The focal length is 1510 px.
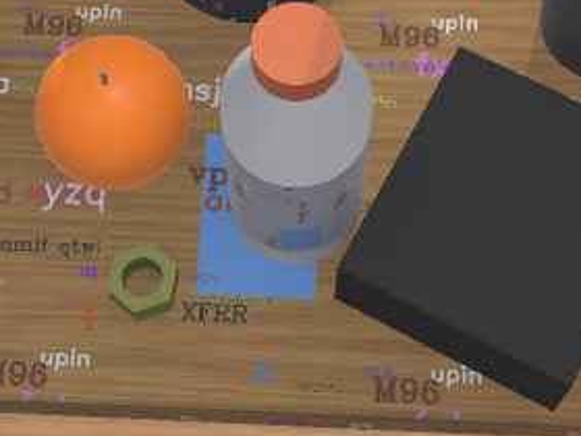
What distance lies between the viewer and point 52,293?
24.12 inches

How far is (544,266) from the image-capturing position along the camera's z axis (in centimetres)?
57.2

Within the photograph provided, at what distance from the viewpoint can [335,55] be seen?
48.5cm

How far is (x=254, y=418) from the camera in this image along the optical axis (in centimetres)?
61.2

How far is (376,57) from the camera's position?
64.9 centimetres

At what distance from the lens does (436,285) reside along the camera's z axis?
1.869ft

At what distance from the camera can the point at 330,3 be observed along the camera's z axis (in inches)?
25.89

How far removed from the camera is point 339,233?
0.601 meters
